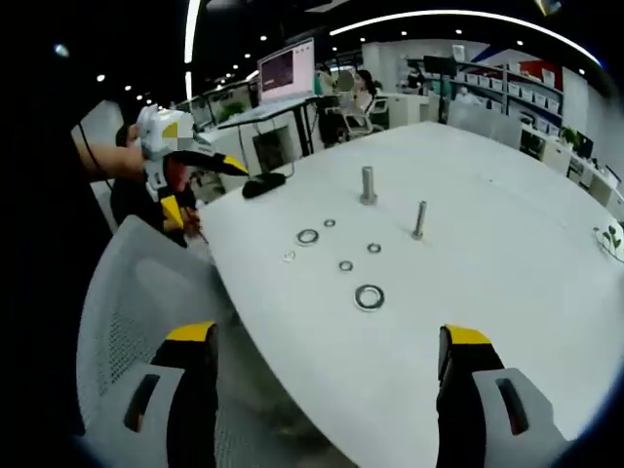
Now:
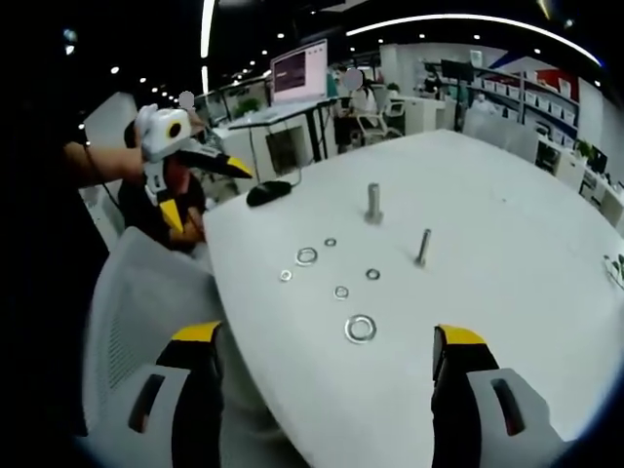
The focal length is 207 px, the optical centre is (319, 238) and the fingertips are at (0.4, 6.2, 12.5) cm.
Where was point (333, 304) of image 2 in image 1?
[338, 277]
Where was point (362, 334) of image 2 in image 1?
[370, 303]
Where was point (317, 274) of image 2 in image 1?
[319, 252]
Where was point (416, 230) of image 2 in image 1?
[412, 205]
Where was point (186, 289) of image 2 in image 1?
[189, 279]
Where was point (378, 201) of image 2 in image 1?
[372, 183]
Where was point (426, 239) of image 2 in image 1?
[422, 211]
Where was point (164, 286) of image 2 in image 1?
[167, 275]
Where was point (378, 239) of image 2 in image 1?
[375, 218]
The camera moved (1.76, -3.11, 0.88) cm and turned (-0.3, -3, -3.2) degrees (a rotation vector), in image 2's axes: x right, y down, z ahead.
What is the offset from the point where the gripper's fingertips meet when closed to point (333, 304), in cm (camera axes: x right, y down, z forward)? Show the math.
Match in image 1: (338, 277)
Lens distortion: small
With the camera's turn undone = (338, 277) rotated by (0.3, 3, 3.2) degrees = (347, 277)
Disparity in y = 277 - 304 = -27 px
Pixels from centre = 277 - 238 = 39 px
Depth = (focal length * move down - pixels from centre * move ahead) / disparity = (207 * (-3.11) - 39 * 0.88) / (-27) = (-643.77 - 34.32) / (-27) = -678.09 / (-27) = 25.1 cm
Right of the camera ≈ 1.7 cm
Down from the camera ≈ 8.3 cm
From the fingertips = (right, down, depth) - fingertips = (1.7, 8.3, 25.1) - (0.4, 6.2, 12.5) = (1.3, 2.1, 12.6) cm
Between the fingers? no
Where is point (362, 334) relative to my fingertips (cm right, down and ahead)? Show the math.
Match in image 1: (370, 303)
Lens distortion: too large to triangulate
Estimated depth ≈ 20.7 cm
Right of the camera ≈ 4.7 cm
Down from the camera ≈ 10.7 cm
From the fingertips = (right, down, depth) - fingertips = (4.7, 10.7, 20.7) - (0.4, 6.2, 12.5) = (4.3, 4.5, 8.2) cm
Between the fingers? no
